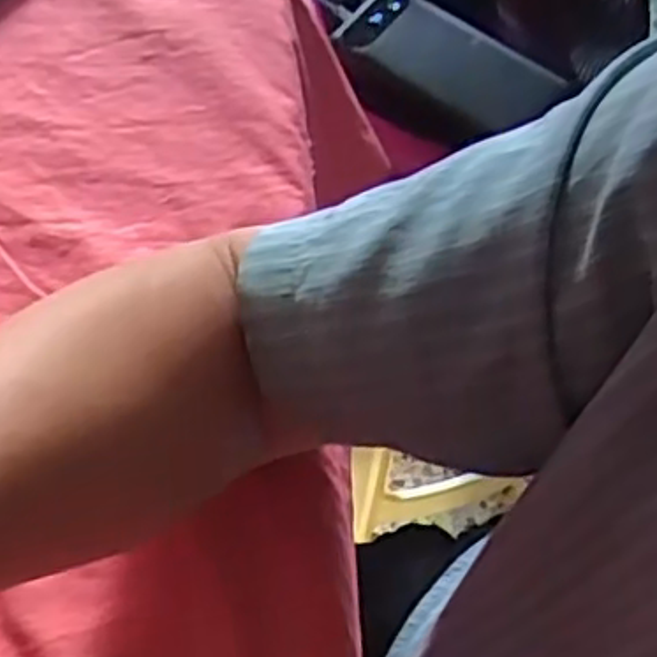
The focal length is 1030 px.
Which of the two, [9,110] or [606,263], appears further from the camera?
[9,110]

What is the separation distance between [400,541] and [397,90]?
29.8cm

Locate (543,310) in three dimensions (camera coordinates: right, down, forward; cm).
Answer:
(6.7, -0.5, 31.9)

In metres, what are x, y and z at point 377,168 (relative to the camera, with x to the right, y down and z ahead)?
(0.032, -0.104, 0.670)

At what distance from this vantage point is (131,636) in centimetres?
41.9

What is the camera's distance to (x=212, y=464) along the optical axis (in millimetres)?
384

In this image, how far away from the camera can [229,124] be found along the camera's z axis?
551 millimetres

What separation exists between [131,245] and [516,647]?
266mm

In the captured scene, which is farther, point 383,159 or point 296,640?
point 383,159

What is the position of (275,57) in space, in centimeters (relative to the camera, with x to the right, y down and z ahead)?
(-3.0, -15.2, 57.8)

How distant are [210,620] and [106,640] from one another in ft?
0.141

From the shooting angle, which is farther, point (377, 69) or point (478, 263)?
point (377, 69)

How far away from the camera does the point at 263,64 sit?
57.2 centimetres

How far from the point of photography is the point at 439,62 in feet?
2.274

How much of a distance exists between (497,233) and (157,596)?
214 millimetres

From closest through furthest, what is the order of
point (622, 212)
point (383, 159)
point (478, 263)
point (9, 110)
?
1. point (622, 212)
2. point (478, 263)
3. point (9, 110)
4. point (383, 159)

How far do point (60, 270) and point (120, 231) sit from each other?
3.6 cm

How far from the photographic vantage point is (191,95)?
1.832 feet

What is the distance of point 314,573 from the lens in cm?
43.9

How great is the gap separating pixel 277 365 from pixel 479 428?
7.8 centimetres

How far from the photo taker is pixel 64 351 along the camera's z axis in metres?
0.340

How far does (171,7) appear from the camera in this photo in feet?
1.944

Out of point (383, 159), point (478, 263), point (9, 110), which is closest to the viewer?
point (478, 263)
